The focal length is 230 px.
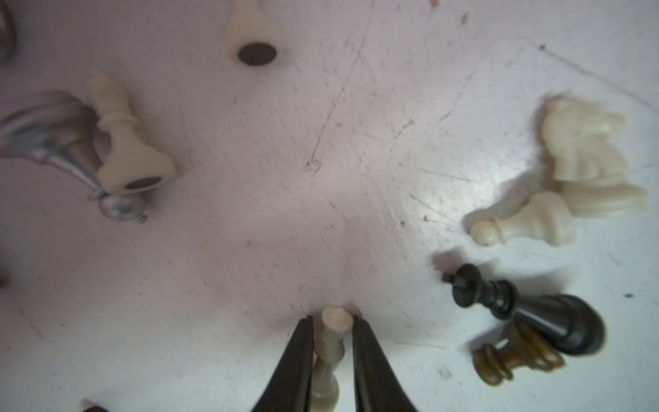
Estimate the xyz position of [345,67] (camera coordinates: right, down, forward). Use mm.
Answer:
(4, -38, 69)

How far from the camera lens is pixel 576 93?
6.5 cm

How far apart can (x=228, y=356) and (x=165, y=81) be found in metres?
0.110

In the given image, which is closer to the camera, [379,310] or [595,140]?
[595,140]

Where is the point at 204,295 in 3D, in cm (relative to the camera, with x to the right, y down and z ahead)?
(-5.4, 3.8, 9.9)

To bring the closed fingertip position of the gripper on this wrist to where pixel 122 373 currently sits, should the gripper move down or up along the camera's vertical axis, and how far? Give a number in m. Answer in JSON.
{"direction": "down", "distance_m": 0.032}

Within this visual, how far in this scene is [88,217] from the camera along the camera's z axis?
93 mm

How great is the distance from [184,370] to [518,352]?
0.145 metres

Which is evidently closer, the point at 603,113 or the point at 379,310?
the point at 603,113

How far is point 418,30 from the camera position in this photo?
6.4 centimetres

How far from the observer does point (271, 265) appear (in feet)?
0.301

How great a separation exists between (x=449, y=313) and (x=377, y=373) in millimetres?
42

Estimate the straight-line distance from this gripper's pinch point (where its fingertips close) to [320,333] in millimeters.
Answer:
5

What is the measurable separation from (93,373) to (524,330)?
20.1 cm

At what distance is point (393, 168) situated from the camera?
0.076 meters

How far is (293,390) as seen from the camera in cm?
6.1

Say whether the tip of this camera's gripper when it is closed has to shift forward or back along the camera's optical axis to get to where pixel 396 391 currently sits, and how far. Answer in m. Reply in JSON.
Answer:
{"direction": "back", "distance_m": 0.035}

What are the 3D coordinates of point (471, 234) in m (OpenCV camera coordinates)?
(0.047, 0.010, 0.077)

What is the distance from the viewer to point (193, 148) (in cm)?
8.1

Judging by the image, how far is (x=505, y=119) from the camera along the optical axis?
69mm

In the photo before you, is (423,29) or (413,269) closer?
(423,29)

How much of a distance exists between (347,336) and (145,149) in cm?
9.9

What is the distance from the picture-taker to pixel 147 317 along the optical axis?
106mm

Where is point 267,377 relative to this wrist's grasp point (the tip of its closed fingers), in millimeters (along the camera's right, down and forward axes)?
(-30, 28, 15)

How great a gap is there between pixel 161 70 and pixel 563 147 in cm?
12.3
